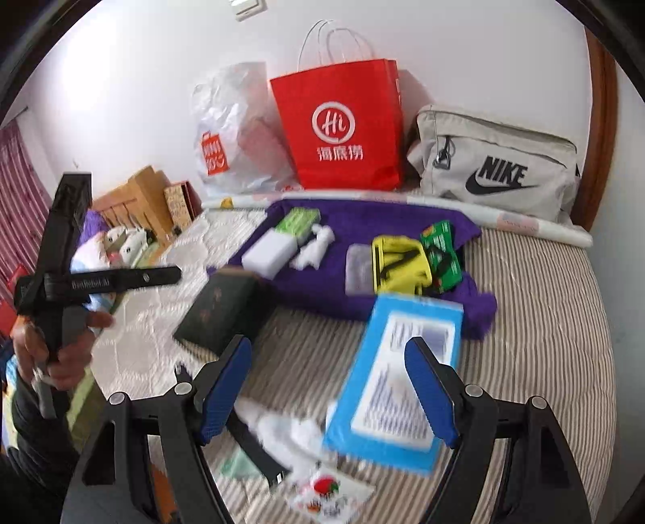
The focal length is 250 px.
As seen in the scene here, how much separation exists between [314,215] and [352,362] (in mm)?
261

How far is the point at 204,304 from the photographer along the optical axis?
0.28 meters

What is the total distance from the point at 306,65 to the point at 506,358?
65.5cm

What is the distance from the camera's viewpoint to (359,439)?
0.15 m

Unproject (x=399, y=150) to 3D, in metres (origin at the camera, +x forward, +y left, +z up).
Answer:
(0.421, -0.137, 0.237)

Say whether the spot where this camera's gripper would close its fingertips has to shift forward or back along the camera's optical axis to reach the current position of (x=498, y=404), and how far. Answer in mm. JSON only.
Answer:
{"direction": "back", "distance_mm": 67}

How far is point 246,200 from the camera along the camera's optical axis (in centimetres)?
52.6

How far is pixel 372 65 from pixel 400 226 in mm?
291

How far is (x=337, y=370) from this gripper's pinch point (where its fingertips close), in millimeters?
149

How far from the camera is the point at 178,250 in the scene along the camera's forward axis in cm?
50.3

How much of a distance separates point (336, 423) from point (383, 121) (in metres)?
0.45

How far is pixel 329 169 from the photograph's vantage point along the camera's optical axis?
19.22 inches

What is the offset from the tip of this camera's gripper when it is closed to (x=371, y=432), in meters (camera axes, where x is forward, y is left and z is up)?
(0.027, -0.031, -0.082)

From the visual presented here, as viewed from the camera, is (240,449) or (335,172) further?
(335,172)

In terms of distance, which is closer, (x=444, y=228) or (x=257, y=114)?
(x=444, y=228)

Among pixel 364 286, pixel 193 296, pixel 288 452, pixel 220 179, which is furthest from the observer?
pixel 220 179

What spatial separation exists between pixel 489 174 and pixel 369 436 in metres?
0.42

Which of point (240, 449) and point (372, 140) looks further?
point (372, 140)

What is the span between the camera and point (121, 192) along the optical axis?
0.87 meters

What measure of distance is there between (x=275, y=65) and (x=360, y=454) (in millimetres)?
707

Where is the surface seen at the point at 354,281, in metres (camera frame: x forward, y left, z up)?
(0.325, -0.036, -0.010)

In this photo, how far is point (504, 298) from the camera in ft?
0.89

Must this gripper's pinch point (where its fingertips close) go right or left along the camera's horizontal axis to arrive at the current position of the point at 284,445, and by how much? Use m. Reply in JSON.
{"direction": "left", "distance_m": 0.041}

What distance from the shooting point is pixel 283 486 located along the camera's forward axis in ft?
0.56

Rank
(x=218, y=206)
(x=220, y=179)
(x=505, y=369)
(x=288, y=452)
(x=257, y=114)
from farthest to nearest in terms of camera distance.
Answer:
(x=218, y=206), (x=220, y=179), (x=257, y=114), (x=505, y=369), (x=288, y=452)

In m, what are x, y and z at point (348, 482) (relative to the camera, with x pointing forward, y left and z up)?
(0.162, -0.018, -0.184)

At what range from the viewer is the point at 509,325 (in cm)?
24.5
